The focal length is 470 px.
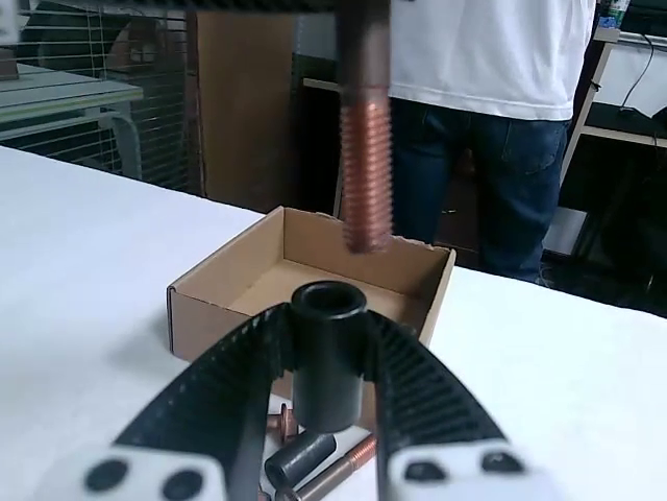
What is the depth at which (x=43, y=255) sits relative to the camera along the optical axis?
38.8cm

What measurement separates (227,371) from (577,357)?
0.331 m

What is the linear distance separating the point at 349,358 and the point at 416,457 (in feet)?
0.165

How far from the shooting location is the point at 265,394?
4.10 inches

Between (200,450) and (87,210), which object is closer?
(200,450)

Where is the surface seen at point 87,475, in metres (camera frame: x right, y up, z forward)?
(-0.039, -0.034, 0.072)

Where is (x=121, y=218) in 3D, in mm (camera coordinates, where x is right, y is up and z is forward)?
(-216, 32, 463)

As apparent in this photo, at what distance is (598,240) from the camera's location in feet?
6.399

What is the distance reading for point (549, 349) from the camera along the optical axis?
14.29 inches

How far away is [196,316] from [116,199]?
27.0 cm

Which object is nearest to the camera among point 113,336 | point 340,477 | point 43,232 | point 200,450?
point 200,450

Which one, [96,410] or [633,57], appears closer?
[96,410]

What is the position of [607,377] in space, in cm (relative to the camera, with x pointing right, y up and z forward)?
(19.2, -9.1, 34.2)

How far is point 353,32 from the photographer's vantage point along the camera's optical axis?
0.095 meters

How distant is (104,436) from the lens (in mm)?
244

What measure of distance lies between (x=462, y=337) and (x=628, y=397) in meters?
0.117

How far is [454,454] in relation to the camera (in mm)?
78

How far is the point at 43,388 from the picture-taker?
26.6 centimetres

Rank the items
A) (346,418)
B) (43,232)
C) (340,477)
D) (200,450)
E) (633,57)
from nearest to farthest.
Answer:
(200,450), (346,418), (340,477), (43,232), (633,57)

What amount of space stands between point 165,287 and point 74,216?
6.03 inches

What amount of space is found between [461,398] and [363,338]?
0.038 m

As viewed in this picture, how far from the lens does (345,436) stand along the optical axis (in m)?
0.275
